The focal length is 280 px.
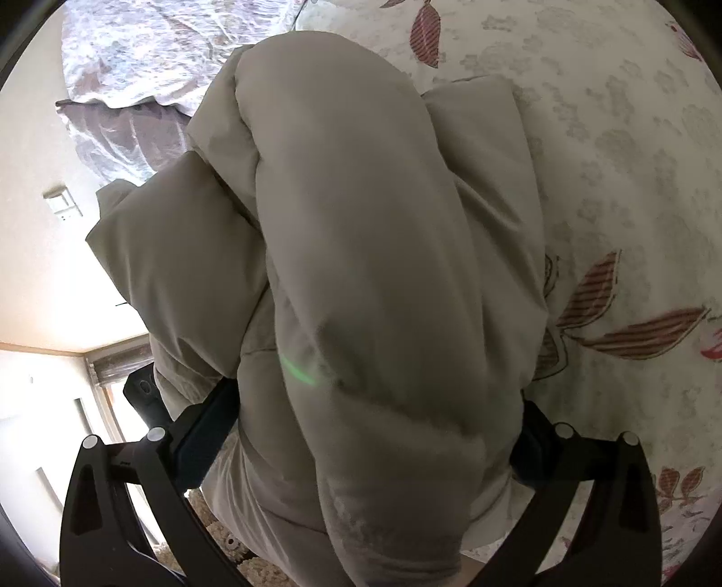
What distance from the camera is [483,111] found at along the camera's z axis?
6.4 cm

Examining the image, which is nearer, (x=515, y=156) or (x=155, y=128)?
(x=515, y=156)

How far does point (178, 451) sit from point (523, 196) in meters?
0.128

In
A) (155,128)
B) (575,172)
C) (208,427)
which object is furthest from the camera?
(155,128)

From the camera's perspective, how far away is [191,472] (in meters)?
0.066

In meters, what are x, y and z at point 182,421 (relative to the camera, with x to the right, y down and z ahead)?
(-0.064, 0.045, 0.077)

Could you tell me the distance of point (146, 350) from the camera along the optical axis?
1751 millimetres

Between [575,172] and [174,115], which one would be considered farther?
[174,115]

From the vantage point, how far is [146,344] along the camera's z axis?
1747 mm

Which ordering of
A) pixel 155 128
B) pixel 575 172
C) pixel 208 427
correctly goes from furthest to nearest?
pixel 155 128 > pixel 208 427 > pixel 575 172

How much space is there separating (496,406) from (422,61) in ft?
0.469

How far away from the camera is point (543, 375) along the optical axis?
81 millimetres

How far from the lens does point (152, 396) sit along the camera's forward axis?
218mm

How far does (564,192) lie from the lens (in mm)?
61

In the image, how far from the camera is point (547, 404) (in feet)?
0.263

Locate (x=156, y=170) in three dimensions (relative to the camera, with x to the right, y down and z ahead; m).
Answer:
(-0.292, -0.178, 0.290)

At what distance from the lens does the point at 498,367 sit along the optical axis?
6.3 cm

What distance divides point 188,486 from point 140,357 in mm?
2457

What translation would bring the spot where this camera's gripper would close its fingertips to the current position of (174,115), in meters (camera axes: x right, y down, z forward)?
(-0.247, -0.272, 0.118)

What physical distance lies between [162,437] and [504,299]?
11.0 cm

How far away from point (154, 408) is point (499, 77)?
35.8 centimetres

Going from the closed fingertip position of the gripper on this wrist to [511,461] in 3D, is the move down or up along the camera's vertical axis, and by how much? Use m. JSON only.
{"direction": "down", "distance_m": 0.021}

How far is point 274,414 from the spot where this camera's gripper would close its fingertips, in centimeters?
5.3

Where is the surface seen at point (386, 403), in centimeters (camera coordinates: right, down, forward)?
(0.6, 2.5, 6.0)

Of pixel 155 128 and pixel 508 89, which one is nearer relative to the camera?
pixel 508 89

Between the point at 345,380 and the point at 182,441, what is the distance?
62 mm

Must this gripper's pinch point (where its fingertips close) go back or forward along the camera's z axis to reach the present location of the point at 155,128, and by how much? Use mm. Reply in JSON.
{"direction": "forward", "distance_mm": 118}
